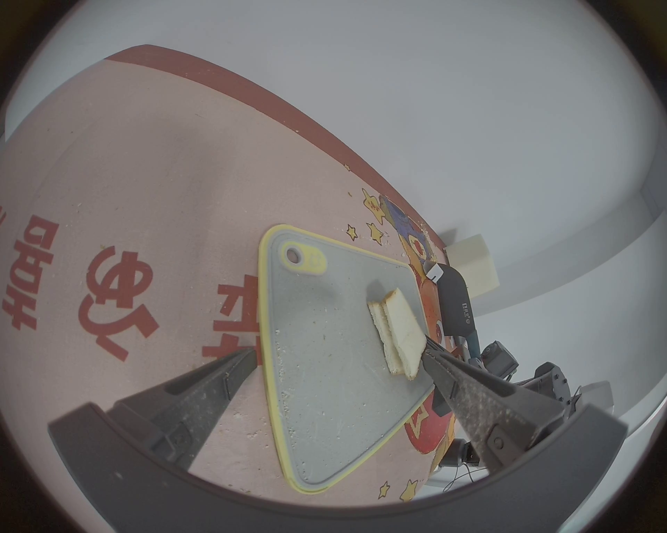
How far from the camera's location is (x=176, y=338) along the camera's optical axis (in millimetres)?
69

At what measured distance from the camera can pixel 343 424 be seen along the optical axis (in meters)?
0.106

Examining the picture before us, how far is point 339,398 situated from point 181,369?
10.3 centimetres

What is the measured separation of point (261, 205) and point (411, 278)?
0.242m

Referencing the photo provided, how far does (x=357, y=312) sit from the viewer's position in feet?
0.532

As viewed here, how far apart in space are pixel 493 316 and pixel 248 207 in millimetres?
1549

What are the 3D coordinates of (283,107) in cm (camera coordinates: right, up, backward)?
(-7.7, 25.0, -22.8)

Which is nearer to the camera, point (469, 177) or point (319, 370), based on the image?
point (319, 370)

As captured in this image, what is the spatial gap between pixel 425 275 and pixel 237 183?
356 millimetres

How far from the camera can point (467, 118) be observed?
0.262 meters

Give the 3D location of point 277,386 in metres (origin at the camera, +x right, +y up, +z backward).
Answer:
(-0.032, -0.070, -0.091)

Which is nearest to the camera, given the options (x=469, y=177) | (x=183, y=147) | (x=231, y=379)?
(x=231, y=379)

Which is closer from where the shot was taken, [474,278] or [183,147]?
[183,147]

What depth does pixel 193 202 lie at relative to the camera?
0.098 m

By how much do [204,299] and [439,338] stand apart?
14.11 inches

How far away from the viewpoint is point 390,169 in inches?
15.65

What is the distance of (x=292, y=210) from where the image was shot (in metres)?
0.159

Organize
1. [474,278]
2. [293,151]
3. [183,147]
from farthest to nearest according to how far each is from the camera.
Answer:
[474,278] → [293,151] → [183,147]

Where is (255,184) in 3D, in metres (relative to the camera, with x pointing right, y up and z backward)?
(-0.065, 0.068, -0.140)

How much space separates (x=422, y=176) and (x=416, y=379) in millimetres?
453

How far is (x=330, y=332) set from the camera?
0.133 metres

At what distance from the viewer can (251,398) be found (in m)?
0.081
